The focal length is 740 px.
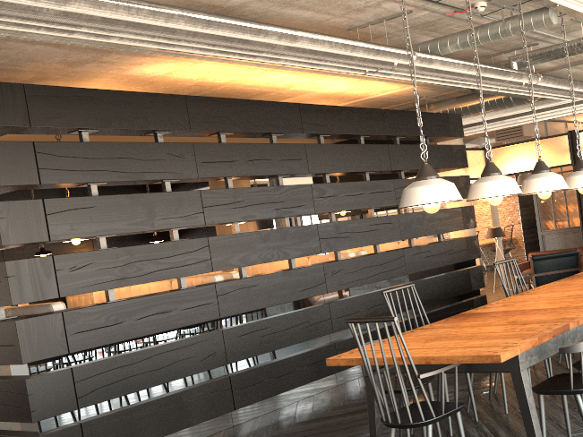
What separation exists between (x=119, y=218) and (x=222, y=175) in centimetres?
99

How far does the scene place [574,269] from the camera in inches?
387

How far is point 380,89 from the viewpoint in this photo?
9110 millimetres

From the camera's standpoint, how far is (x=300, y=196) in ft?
24.0

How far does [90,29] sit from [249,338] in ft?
10.0

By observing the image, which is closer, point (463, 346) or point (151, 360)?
point (463, 346)

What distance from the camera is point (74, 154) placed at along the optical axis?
5960 mm

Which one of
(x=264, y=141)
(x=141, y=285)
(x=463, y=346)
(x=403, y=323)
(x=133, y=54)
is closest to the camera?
(x=463, y=346)

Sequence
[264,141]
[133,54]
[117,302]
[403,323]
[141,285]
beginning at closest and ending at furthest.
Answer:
[403,323]
[117,302]
[133,54]
[141,285]
[264,141]

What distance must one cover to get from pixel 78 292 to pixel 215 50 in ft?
6.41

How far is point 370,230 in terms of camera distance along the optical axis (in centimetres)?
791

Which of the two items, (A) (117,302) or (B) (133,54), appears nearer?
(A) (117,302)

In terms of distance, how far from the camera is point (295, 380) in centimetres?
701

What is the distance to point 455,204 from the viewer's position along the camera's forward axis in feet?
45.5

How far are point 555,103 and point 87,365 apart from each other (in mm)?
6078

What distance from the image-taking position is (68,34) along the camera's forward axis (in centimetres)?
461

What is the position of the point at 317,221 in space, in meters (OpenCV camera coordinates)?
(0.66, 0.08, 19.27)

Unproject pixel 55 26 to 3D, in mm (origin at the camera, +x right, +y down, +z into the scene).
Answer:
(-1140, -979, 4432)

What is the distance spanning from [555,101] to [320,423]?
5.18m

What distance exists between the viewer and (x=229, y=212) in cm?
676

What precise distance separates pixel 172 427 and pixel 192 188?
273 inches

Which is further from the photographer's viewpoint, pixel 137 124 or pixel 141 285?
pixel 141 285

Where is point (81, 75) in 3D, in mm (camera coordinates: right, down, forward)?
(-1683, -1206, 7273)
